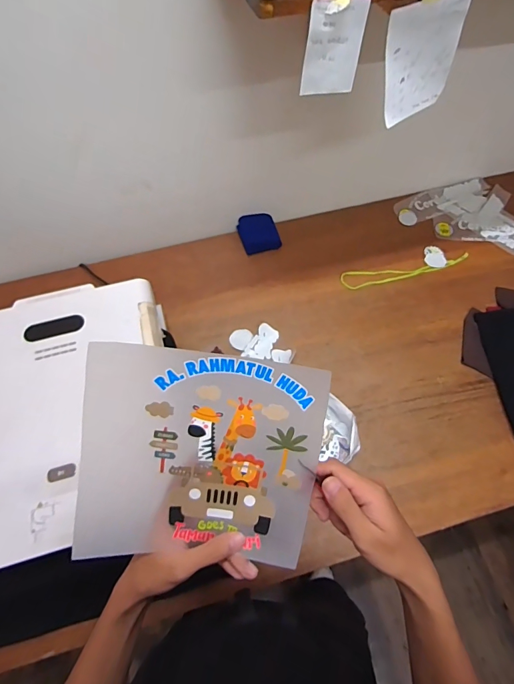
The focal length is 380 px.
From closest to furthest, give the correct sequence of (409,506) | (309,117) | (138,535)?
(138,535)
(409,506)
(309,117)

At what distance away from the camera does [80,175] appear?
874 millimetres

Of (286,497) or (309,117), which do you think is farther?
(309,117)

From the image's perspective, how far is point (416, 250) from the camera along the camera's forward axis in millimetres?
1122

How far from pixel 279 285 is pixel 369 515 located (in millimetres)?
798

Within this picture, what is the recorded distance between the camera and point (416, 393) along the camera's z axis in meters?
0.901

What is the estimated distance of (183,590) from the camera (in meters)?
0.701

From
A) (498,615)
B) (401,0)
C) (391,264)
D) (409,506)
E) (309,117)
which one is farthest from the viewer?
(498,615)

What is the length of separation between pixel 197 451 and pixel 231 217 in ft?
3.034

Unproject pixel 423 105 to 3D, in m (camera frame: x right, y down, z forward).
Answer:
(0.264, -0.375, 0.601)

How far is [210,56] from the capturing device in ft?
2.759

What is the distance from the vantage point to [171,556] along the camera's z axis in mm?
351

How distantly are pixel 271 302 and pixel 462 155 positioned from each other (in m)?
0.818

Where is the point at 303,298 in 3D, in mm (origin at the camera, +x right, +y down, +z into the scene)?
(129, -120, 1048)

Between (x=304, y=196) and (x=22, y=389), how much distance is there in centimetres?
89.8

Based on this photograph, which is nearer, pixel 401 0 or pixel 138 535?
pixel 138 535

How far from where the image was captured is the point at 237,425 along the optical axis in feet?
1.122

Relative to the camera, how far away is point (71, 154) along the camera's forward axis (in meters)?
0.835

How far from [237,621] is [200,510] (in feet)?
0.824

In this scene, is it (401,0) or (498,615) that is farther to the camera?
(498,615)

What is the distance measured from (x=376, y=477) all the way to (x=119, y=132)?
96.3cm

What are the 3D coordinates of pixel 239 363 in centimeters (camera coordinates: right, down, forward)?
(-1.5, 1.8, 32.6)

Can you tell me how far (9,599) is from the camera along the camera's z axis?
687 millimetres
